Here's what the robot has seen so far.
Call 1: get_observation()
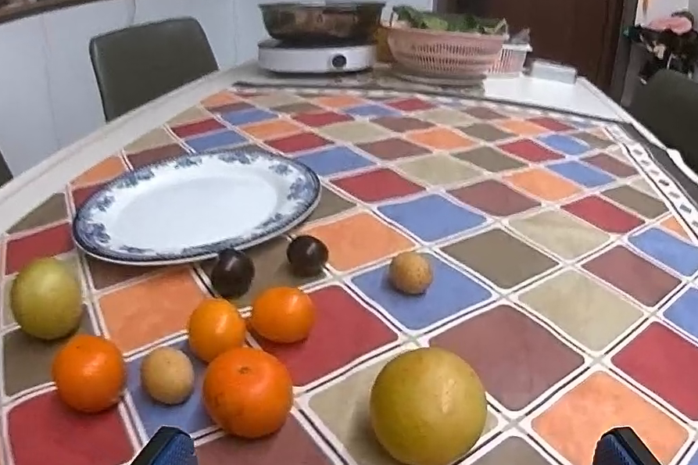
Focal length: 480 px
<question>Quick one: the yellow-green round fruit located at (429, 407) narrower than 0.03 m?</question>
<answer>no</answer>
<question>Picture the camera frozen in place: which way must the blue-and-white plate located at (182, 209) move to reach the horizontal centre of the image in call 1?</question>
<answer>right</answer>
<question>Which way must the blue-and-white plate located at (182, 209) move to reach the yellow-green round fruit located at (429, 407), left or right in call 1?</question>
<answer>right</answer>
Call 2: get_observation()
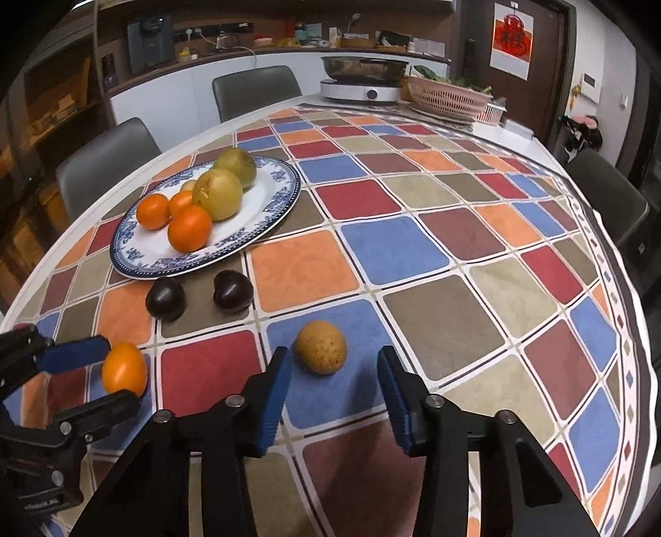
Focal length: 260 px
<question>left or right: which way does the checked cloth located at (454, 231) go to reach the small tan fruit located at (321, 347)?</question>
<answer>left</answer>
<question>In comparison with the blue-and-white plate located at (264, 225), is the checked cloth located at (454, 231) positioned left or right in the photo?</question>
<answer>right</answer>
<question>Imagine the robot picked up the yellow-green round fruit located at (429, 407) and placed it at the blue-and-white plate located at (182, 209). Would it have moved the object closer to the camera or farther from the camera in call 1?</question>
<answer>farther</answer>
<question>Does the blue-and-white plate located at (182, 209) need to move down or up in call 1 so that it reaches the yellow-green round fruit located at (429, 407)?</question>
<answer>down</answer>
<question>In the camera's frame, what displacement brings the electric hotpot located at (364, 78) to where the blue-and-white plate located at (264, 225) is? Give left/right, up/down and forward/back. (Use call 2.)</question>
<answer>0.137 m left, 0.514 m down, 0.329 m back</answer>
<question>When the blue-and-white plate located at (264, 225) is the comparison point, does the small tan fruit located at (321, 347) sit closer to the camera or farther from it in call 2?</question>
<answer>closer</answer>
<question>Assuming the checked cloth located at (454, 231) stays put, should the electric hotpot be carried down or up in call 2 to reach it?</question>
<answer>down</answer>
